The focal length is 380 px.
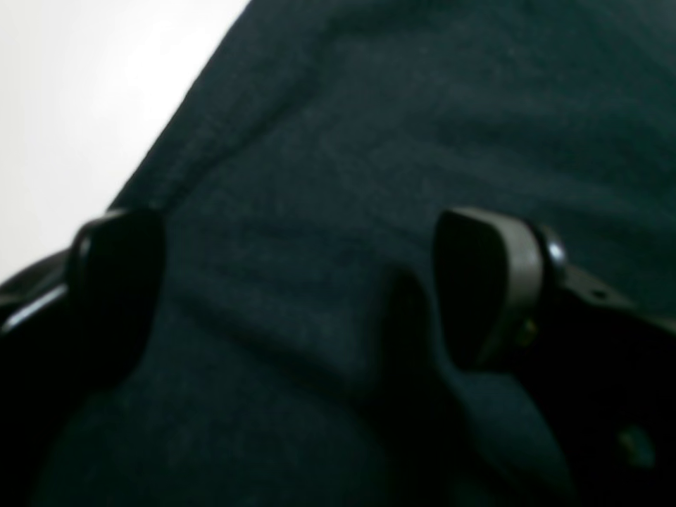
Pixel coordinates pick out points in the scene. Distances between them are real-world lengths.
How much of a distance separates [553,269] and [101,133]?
0.405 ft

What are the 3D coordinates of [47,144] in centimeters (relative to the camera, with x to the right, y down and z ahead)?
(-8.6, -3.2, 10.5)

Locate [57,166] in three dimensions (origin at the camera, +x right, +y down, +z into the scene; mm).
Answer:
(-82, -26, 105)

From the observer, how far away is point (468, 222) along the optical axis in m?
0.085

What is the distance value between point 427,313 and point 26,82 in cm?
14.0

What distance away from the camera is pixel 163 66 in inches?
4.77

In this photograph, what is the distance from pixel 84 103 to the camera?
0.365 feet

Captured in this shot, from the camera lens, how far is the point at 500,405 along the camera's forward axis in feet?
0.357

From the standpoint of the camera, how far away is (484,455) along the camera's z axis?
0.107 meters

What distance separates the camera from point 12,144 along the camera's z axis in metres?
0.103

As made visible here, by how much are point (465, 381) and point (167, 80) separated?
13.0cm

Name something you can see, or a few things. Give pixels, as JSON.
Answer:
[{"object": "cloth", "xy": [408, 119]}]

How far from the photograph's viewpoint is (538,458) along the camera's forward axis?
0.107 meters

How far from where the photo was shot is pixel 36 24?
114 mm

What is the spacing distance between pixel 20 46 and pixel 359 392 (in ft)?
0.484
